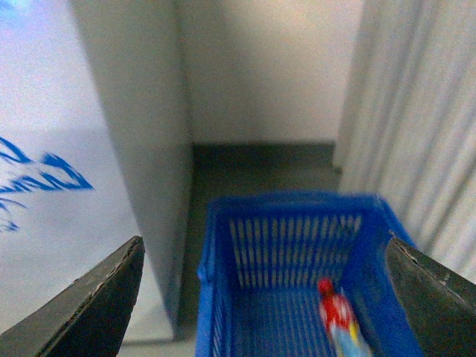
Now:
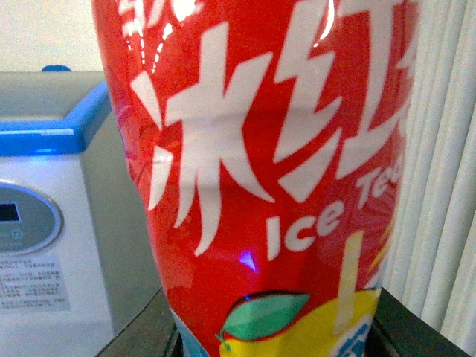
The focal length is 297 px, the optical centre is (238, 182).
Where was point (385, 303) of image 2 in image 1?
on the gripper
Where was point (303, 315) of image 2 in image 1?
moved
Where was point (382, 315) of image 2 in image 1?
on the gripper
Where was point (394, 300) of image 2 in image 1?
on the gripper
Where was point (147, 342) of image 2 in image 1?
on the gripper
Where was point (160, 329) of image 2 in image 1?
on the gripper
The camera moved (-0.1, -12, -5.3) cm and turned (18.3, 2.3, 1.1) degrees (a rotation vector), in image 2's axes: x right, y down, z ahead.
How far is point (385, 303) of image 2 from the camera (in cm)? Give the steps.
In image 1: it moves with the camera, so can't triangulate
Depth by eye ≈ 7.2 cm
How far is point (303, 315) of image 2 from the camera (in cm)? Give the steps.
In image 1: it moved, so can't triangulate
Depth by eye ≈ 6.0 cm
